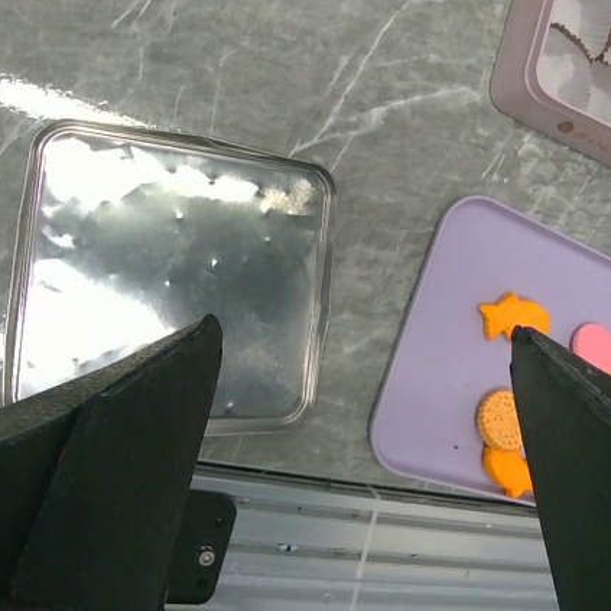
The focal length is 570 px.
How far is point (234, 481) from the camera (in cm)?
38.3
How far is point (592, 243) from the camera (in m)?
0.499
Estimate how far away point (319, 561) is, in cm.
40.8
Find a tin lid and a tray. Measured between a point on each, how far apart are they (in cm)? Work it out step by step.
Tin lid: at (152, 231), depth ~ 35.4 cm
Tray: at (490, 250), depth ~ 45.2 cm
Difference in the image plane ~ 23.0 cm
Depth difference = 45.2 - 35.4 = 9.8 cm
Total distance = sqrt(difference in the image plane**2 + depth difference**2) = sqrt(23.0**2 + 9.8**2) = 25.0 cm
